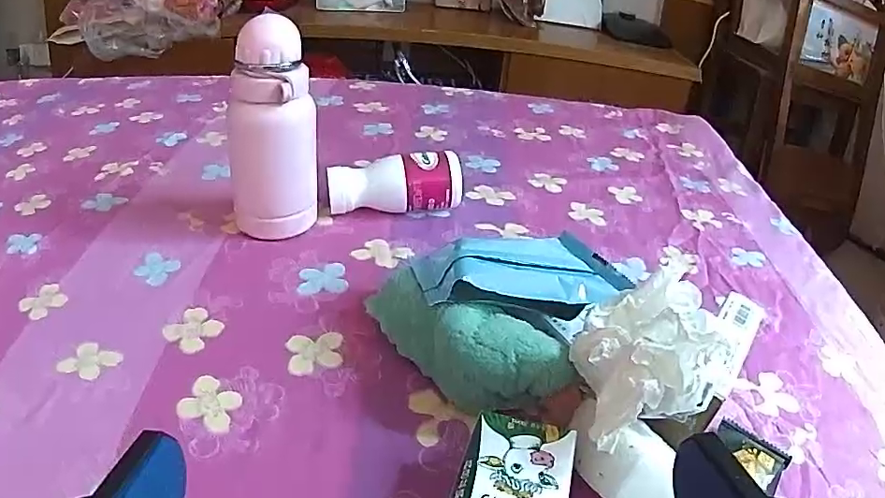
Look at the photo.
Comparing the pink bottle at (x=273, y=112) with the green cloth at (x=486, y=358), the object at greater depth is the pink bottle.
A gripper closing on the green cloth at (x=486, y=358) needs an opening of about 5 cm.
